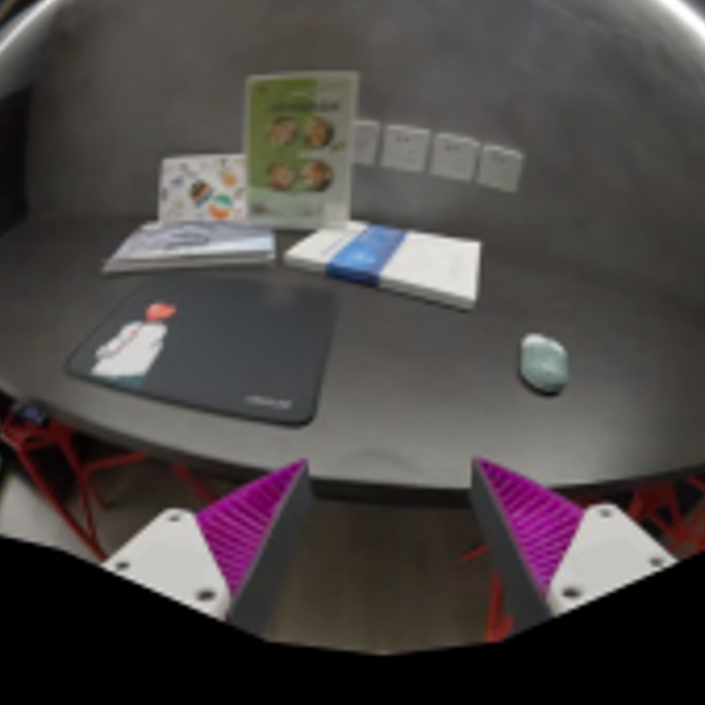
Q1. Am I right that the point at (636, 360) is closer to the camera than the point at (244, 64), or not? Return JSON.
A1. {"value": true}

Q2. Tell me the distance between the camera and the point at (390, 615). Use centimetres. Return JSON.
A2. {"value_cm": 99.2}

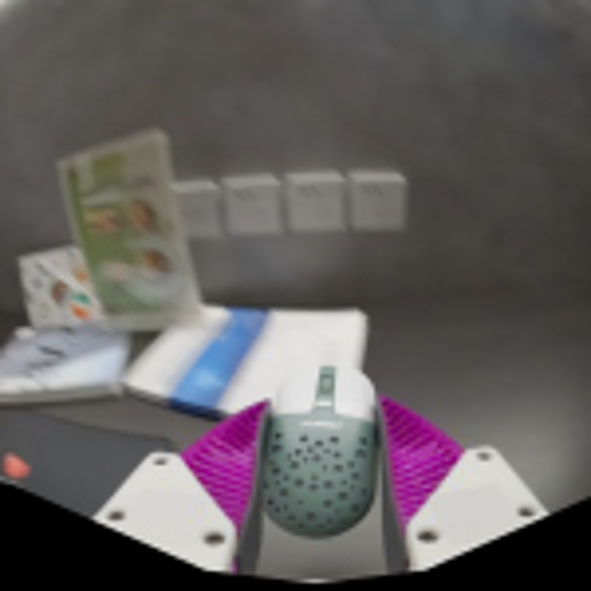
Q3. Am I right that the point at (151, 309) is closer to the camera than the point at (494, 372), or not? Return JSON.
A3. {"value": false}

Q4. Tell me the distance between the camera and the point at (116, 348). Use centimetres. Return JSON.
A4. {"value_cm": 50.6}

